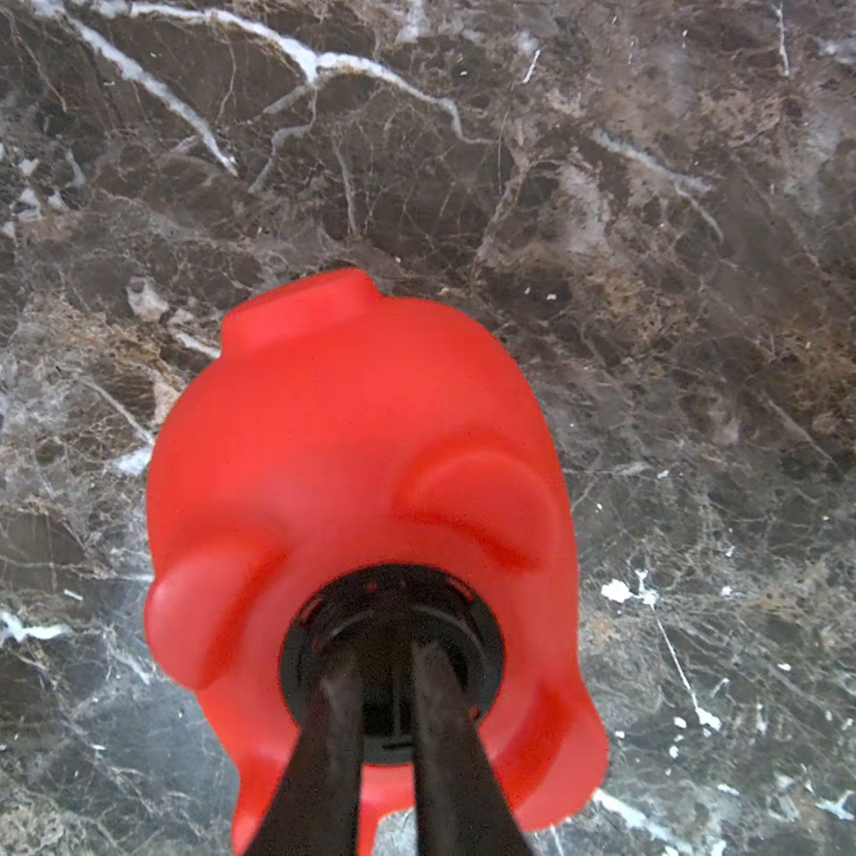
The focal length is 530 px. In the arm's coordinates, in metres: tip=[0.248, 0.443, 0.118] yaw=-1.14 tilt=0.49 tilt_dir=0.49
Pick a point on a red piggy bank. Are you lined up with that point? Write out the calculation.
Red piggy bank: at (352, 432)
Where the gripper would land: (389, 681)
Gap right in the picture: about -0.007 m
Gap up in the picture: about 0.042 m
Picture right, in the arm's axes = (cos(yaw), sin(yaw)) = (cos(-1.14), sin(-1.14)) = (0.418, -0.909)
Picture up, in the arm's axes = (-sin(yaw), cos(yaw)) = (0.909, 0.418)
Move = gap right * picture right + gap up * picture up = -0.007 * (0.418, -0.909) + 0.042 * (0.909, 0.418) = (0.035, 0.024) m
Target = tip + move = (0.248, 0.443) + (0.035, 0.024) = (0.283, 0.467) m
Distance to move = sqrt(0.035^2 + 0.024^2) = 0.042 m
Lined up (within 0.02 m)? 0.042 >= 0.02, so no
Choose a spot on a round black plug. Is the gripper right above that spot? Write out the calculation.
Round black plug: at (477, 638)
Where the gripper would land: (389, 681)
Gap right in the picture: about 0.017 m
Gap up in the picture: about 0.005 m
Picture right, in the arm's axes = (cos(yaw), sin(yaw)) = (cos(-1.14), sin(-1.14)) = (0.418, -0.909)
Picture up, in the arm's axes = (-sin(yaw), cos(yaw)) = (0.909, 0.418)
Move = gap right * picture right + gap up * picture up = 0.017 * (0.418, -0.909) + 0.005 * (0.909, 0.418) = (0.012, -0.013) m
Target = tip + move = (0.248, 0.443) + (0.012, -0.013) = (0.260, 0.430) m
Distance to move = sqrt(0.012^2 + (-0.013)^2) = 0.018 m
Lined up (within 0.02 m)? 0.018 < 0.02, so yes
